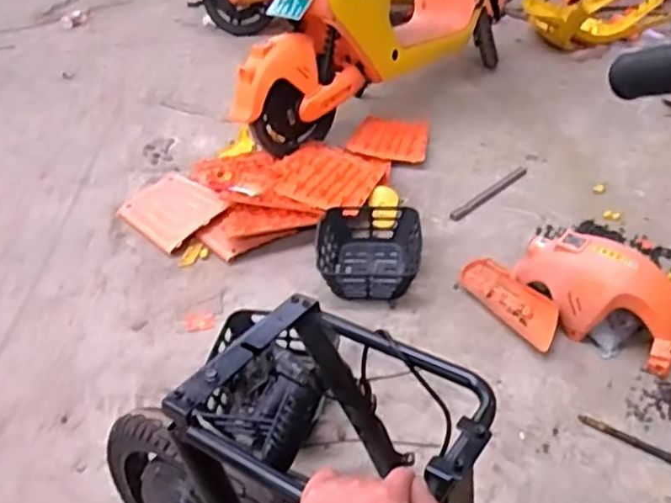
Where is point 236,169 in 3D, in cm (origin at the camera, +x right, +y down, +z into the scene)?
(-36.7, -30.6, 243.3)

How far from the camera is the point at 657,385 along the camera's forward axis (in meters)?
1.530

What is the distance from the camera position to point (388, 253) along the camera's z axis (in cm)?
201.6

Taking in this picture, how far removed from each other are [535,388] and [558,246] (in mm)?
384

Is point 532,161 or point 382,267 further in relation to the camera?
point 532,161

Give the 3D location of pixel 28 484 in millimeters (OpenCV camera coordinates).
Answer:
(-646, 491, 1357)

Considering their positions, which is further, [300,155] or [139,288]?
[300,155]

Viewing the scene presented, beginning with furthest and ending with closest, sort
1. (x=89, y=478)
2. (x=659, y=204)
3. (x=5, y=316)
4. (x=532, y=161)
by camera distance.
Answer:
1. (x=532, y=161)
2. (x=659, y=204)
3. (x=5, y=316)
4. (x=89, y=478)

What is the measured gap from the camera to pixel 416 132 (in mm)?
2674

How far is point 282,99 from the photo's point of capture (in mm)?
2408

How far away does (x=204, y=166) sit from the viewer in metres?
2.539

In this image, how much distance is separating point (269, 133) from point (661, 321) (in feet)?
4.999

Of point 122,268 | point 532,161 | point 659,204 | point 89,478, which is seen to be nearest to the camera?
point 89,478

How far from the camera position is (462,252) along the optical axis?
2011mm

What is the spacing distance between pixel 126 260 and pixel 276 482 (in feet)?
5.063

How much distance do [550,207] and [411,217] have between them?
571mm

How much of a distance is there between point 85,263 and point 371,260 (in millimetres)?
880

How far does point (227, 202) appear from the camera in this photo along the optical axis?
216.4cm

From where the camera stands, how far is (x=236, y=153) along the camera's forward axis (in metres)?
2.682

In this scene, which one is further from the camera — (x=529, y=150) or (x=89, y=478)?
(x=529, y=150)

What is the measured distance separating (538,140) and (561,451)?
5.043ft

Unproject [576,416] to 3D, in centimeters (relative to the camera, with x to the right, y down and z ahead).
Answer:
(54.6, 37.5, 145.2)

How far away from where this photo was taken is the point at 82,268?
197.9cm
